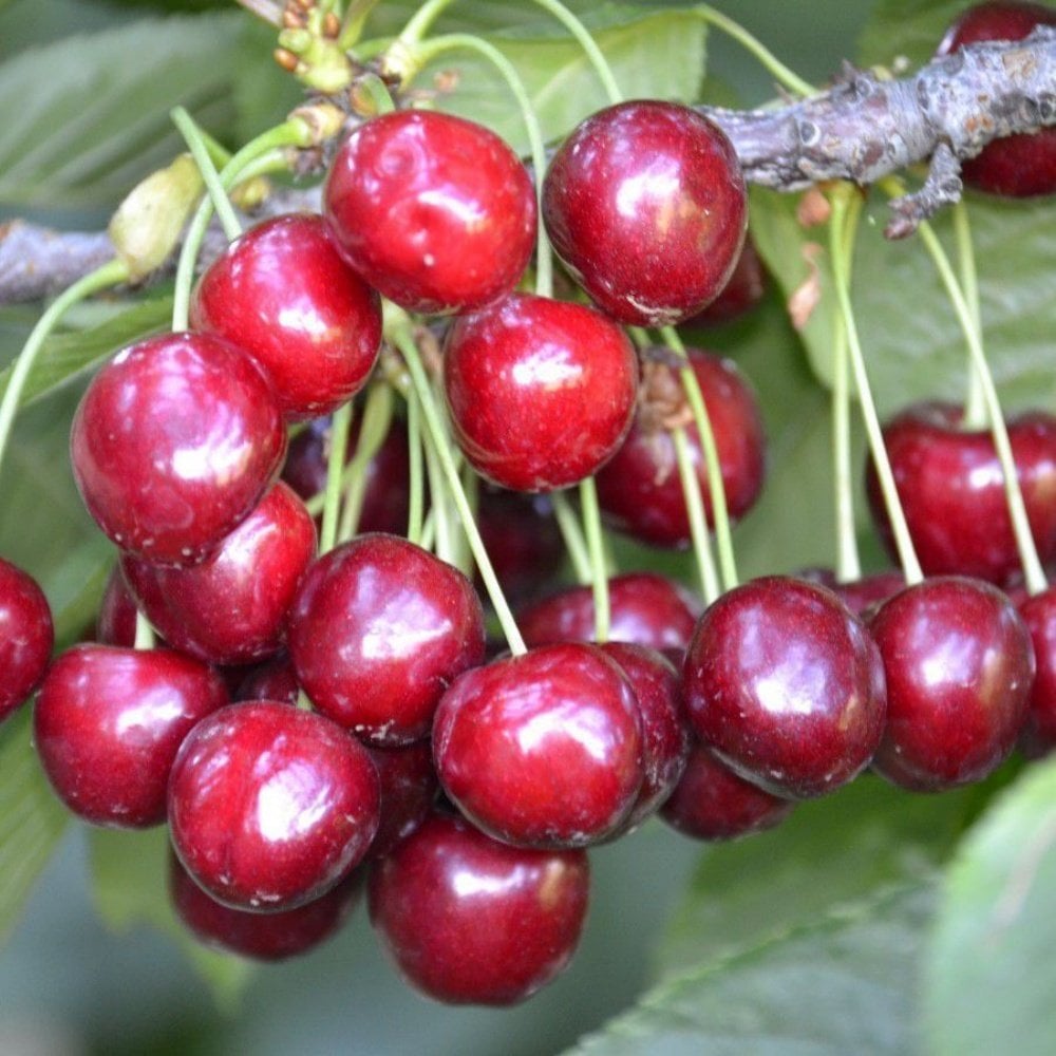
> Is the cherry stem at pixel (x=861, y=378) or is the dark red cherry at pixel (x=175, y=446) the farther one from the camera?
the cherry stem
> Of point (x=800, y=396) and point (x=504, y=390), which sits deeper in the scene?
point (x=800, y=396)
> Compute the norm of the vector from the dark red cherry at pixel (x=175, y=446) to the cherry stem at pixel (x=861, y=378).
about 8.4 centimetres
